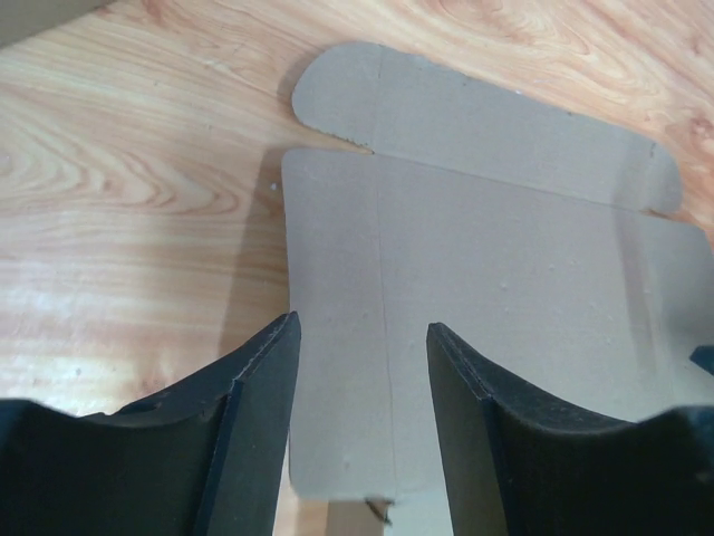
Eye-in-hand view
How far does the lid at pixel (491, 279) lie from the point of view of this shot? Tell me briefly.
Estimated at 10.5 in.
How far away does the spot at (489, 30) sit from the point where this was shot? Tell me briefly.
10.9 in from the camera.
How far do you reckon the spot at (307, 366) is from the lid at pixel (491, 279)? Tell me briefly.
Roughly 5.2 in.
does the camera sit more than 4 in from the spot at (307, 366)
yes
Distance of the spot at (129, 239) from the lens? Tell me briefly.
The camera is 7.7 in from the spot at (129, 239).
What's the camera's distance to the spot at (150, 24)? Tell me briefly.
That's 7.5 in.
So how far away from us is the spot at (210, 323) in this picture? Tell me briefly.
8.5 in from the camera.
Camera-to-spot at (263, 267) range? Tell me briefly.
Approximately 8.9 in.
